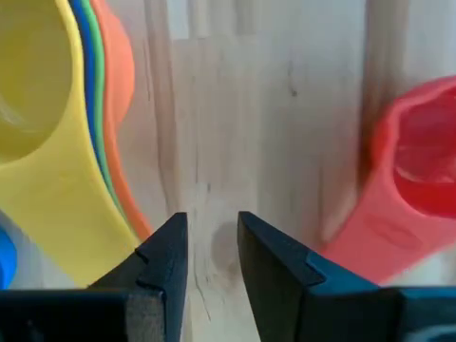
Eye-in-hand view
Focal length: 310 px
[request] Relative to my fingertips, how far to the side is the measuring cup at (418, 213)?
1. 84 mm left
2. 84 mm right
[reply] 2.
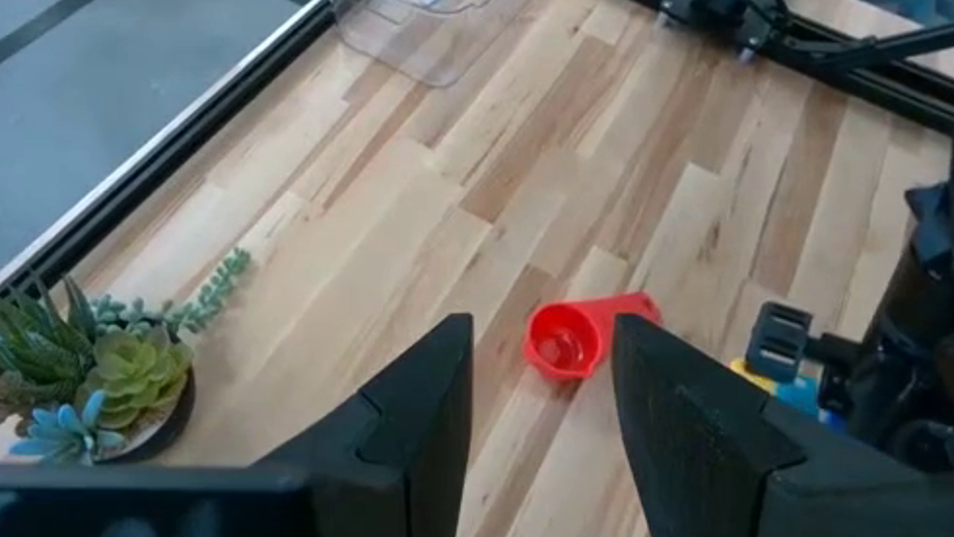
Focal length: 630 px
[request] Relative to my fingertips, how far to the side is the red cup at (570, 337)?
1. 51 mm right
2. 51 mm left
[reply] 1.
